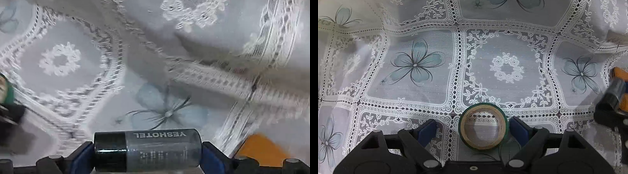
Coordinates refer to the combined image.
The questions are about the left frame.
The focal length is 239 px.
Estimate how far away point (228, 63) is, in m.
0.16
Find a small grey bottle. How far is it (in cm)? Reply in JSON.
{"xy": [148, 151], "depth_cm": 12.4}
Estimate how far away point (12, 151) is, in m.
0.18
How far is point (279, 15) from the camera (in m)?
0.13
